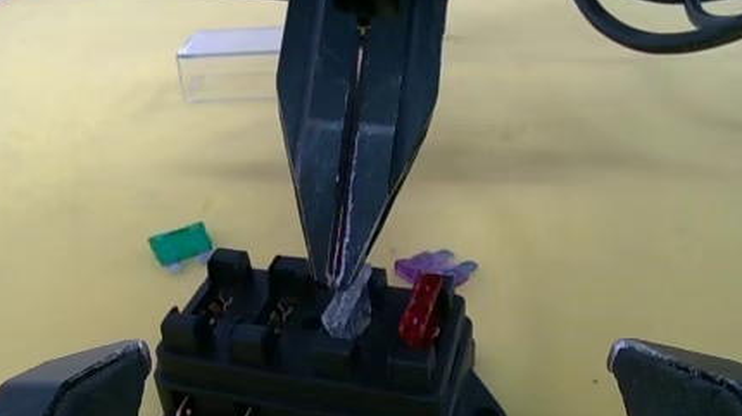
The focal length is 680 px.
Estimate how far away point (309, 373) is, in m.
0.132
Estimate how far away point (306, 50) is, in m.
0.136
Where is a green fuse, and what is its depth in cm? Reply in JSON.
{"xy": [182, 244], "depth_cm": 21.5}
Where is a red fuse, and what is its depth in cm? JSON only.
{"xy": [425, 311], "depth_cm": 13.1}
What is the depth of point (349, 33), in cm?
13.7
